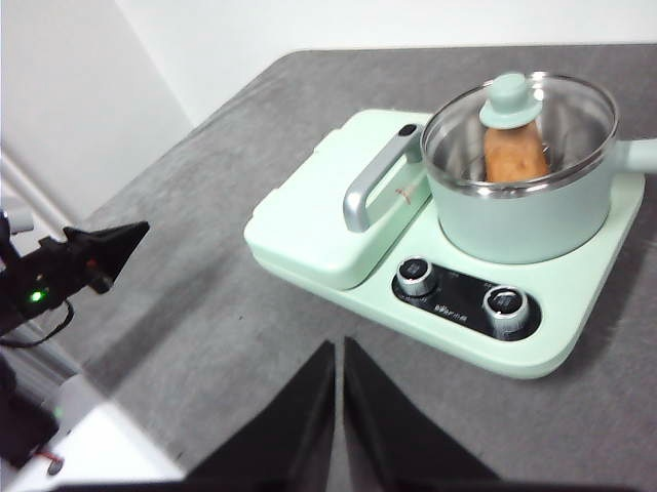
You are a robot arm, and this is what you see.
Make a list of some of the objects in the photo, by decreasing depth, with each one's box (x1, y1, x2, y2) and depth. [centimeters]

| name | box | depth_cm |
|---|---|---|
| mint green electric cooker | [244, 73, 657, 378] | 46.9 |
| glass pot lid | [421, 72, 618, 198] | 40.3 |
| orange-brown food | [484, 122, 549, 182] | 38.9 |
| mint green pot | [421, 73, 657, 263] | 36.6 |

